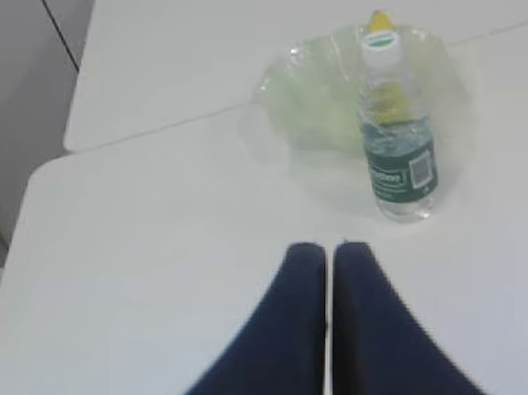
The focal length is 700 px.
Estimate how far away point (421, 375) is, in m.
0.078
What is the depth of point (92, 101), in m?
0.925
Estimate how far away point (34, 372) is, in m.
0.579
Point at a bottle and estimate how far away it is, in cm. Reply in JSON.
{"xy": [391, 110], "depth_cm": 54.6}
